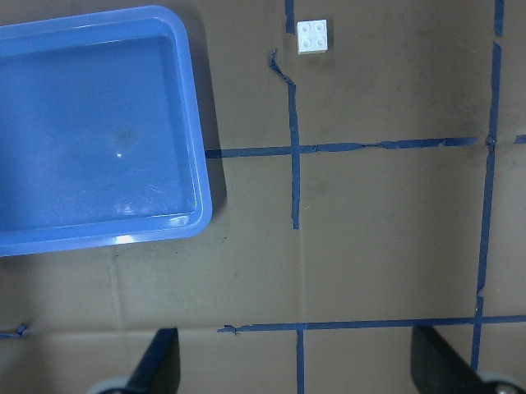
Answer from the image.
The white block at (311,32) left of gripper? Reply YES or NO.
NO.
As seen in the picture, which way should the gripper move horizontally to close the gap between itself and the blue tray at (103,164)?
Left.
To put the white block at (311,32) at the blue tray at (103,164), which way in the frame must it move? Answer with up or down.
Down.
